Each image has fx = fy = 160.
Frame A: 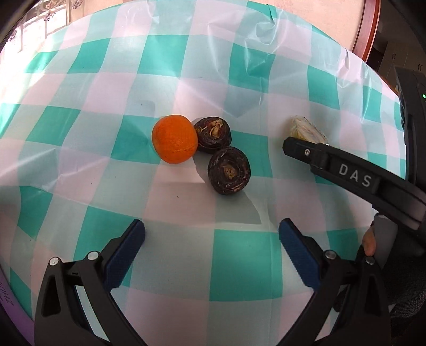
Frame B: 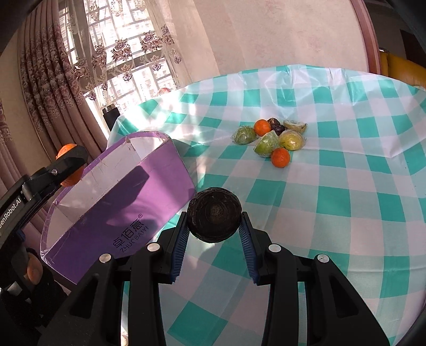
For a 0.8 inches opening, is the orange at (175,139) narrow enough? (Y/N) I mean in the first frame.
N.
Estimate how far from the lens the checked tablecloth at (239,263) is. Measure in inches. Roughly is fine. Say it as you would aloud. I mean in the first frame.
Four inches.
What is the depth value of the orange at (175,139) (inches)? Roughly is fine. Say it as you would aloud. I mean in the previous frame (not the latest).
Five inches.
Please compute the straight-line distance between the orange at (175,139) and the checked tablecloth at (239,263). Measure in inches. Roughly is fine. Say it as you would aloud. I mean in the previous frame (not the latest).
Four inches.
